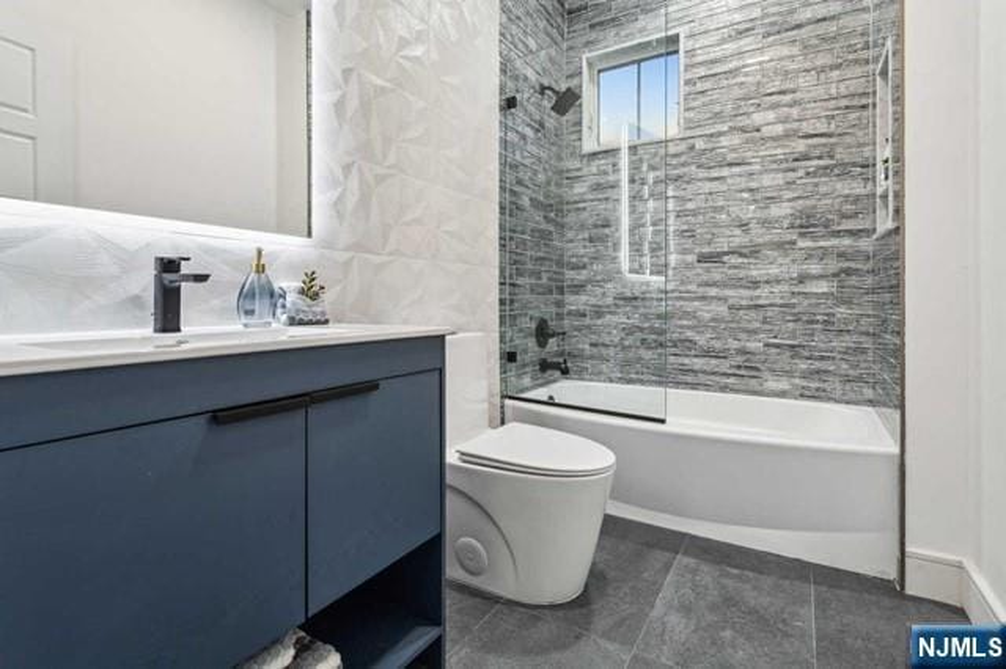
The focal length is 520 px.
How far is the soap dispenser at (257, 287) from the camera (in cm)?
129.9
